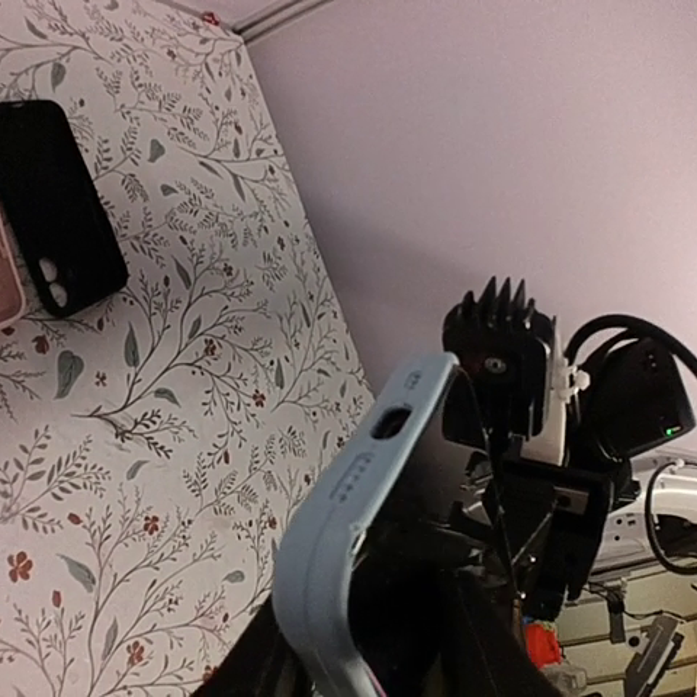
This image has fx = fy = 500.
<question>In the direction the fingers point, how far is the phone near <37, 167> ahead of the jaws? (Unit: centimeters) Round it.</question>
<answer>22 cm.</answer>
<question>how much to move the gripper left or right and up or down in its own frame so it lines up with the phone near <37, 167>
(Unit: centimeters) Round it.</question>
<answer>22 cm to the left, then 8 cm up.</answer>
